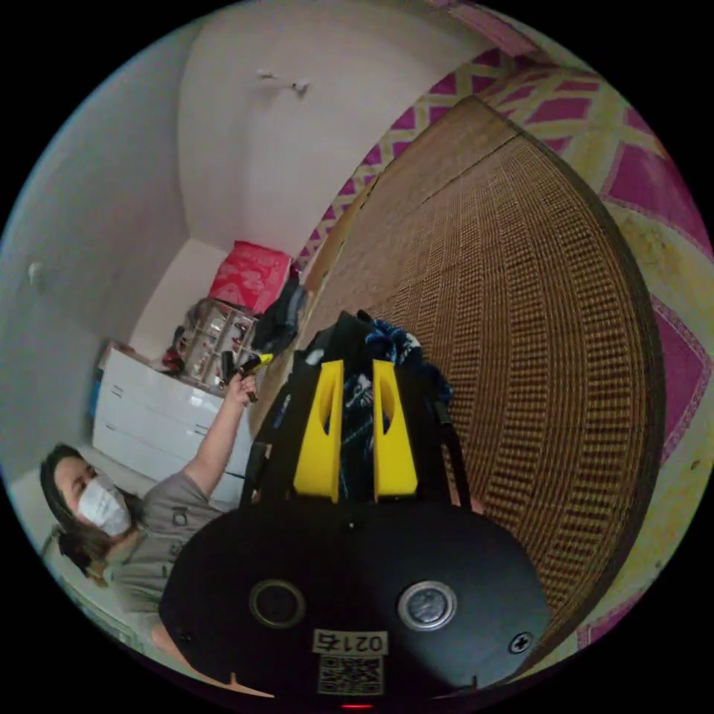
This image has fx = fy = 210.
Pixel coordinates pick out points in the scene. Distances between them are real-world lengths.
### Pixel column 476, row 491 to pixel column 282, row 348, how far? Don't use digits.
One hundred six centimetres.

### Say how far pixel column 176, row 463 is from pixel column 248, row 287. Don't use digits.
Three hundred five centimetres.

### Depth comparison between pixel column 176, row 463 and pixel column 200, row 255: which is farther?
Pixel column 200, row 255.

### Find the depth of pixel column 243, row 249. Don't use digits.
Three hundred two centimetres.

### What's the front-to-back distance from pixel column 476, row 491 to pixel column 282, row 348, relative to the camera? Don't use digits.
Ninety-three centimetres.

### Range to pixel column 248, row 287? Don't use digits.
Three hundred three centimetres.

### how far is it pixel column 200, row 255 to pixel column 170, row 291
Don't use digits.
Ninety-two centimetres.

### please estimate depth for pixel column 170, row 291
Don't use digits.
Two hundred eighty-six centimetres.

